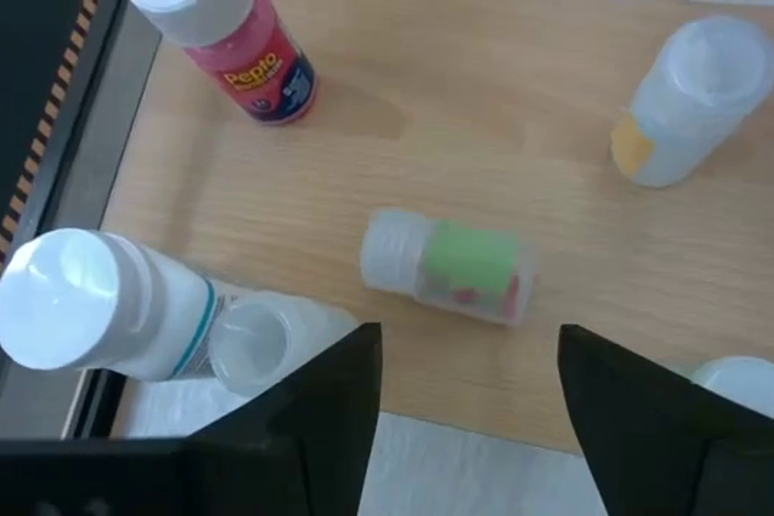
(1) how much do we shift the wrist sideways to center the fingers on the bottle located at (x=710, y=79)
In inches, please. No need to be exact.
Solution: 3 in to the right
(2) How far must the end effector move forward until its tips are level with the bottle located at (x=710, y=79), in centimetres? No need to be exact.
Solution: 5 cm
